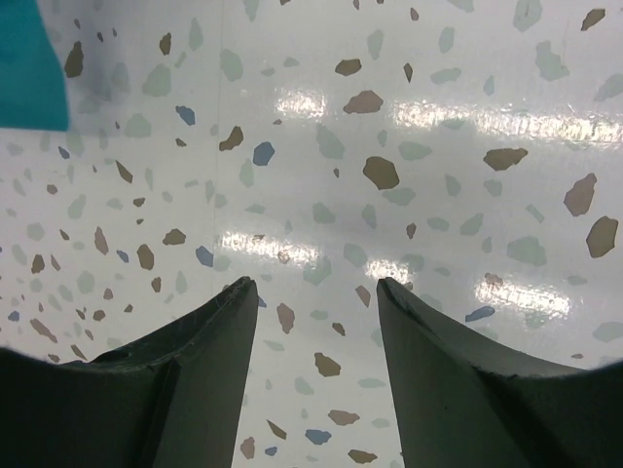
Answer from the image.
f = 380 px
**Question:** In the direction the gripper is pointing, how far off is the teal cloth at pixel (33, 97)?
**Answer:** 115 millimeters

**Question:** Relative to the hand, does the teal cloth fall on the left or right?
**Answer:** Left

